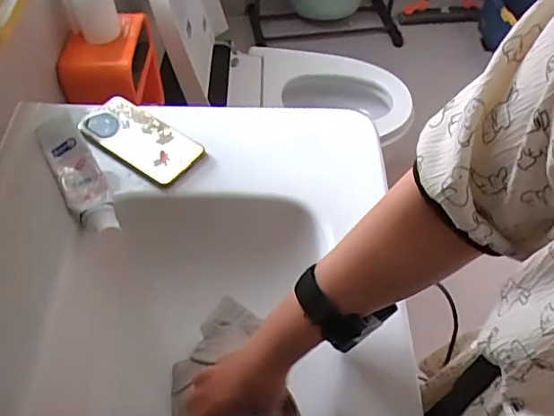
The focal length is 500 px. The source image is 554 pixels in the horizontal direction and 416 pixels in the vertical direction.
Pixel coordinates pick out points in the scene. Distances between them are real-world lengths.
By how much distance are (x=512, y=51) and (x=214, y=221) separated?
40.1cm

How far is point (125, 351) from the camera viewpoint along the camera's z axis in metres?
0.621

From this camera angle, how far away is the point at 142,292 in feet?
2.053

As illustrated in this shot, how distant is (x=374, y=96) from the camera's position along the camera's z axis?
4.649 ft

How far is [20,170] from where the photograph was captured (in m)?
0.581

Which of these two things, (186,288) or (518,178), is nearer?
(518,178)

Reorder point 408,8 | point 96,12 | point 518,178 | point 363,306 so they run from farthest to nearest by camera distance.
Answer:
point 408,8 → point 96,12 → point 363,306 → point 518,178

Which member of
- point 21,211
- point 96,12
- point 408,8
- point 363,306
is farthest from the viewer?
point 408,8

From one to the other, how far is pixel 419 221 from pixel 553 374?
5.45 inches

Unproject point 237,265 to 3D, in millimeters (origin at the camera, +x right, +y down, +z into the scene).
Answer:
(-50, 72, 630)

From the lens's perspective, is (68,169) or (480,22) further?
(480,22)

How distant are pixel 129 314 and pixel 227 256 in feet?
0.459

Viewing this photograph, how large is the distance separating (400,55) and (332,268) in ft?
6.294

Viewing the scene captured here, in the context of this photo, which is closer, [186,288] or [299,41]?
[186,288]

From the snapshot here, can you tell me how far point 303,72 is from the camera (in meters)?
1.359

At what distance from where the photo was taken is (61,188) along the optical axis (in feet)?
1.968

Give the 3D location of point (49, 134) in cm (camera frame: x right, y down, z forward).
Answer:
(-28.6, -9.3, 63.5)

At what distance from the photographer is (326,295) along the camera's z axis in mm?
401

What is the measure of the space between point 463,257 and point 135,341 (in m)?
0.419

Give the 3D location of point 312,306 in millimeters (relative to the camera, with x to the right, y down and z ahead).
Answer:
(28, 79, 405)

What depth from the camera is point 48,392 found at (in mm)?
588

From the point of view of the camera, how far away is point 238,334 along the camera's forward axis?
1.942 ft

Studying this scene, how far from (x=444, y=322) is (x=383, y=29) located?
1.746 m
